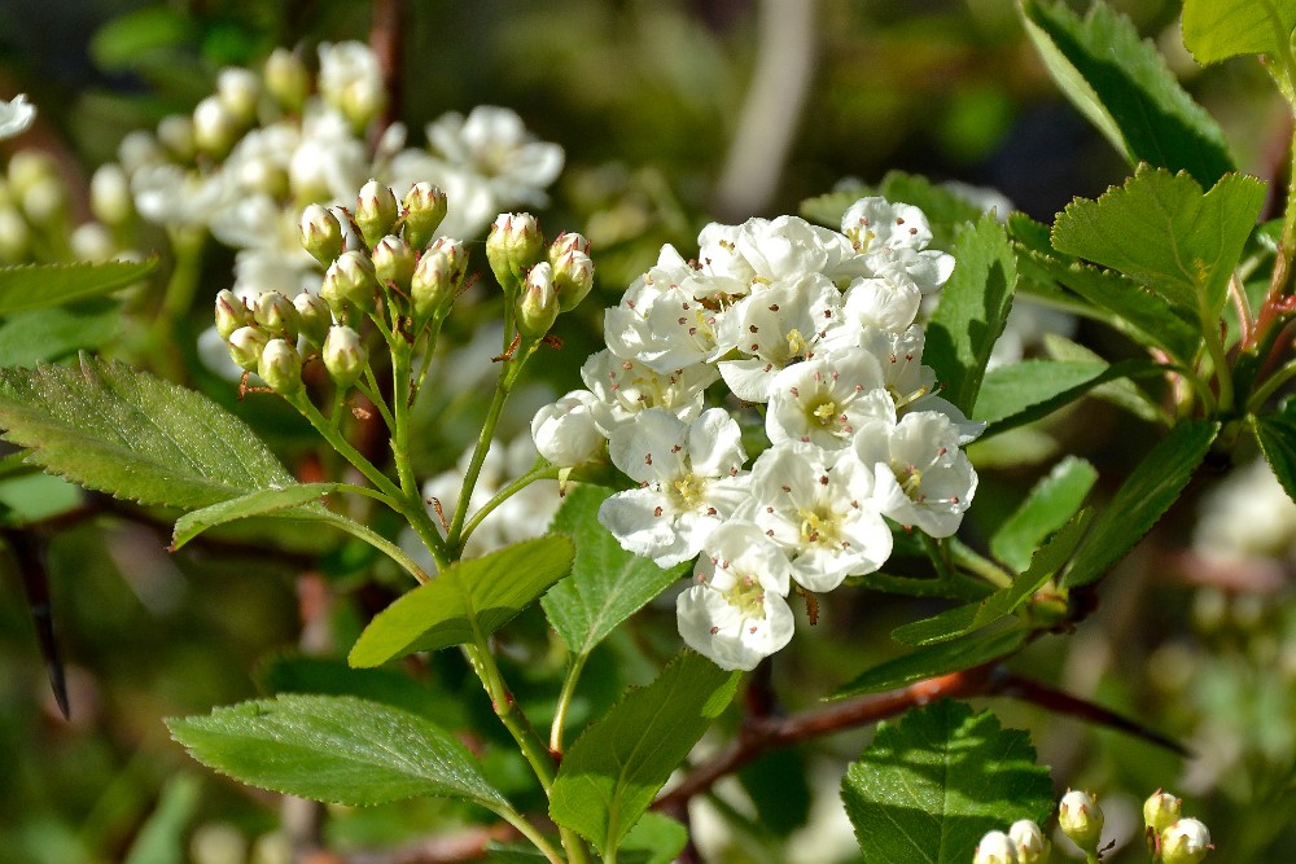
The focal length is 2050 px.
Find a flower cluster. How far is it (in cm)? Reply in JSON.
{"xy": [808, 397], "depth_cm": 19.0}
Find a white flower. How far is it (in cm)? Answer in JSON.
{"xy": [674, 483], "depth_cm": 19.4}
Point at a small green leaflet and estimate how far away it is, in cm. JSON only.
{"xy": [335, 750], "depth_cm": 19.5}
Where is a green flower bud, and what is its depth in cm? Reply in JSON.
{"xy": [513, 248], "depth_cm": 20.0}
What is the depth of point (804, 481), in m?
0.188
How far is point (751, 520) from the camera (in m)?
0.189
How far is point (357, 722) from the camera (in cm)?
19.9
